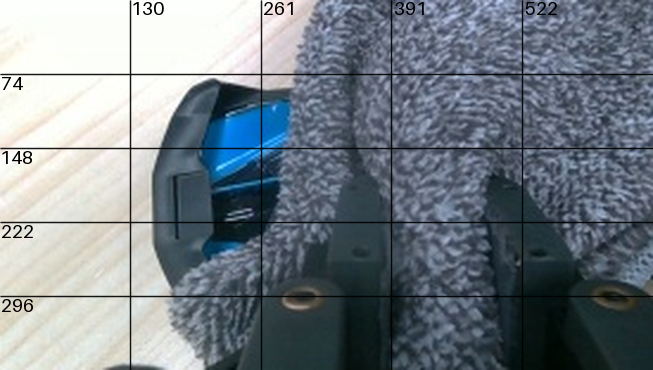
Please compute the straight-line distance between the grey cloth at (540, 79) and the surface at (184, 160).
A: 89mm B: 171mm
A
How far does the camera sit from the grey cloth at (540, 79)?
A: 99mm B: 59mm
A
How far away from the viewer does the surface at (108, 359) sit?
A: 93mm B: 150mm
B
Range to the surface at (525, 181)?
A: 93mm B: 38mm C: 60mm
A
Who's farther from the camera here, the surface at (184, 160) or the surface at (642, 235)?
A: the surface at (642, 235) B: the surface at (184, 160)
B
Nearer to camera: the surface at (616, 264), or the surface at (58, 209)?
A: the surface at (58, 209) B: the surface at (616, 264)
B
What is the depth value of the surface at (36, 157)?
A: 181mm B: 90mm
A
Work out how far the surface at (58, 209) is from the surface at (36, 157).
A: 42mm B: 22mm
B
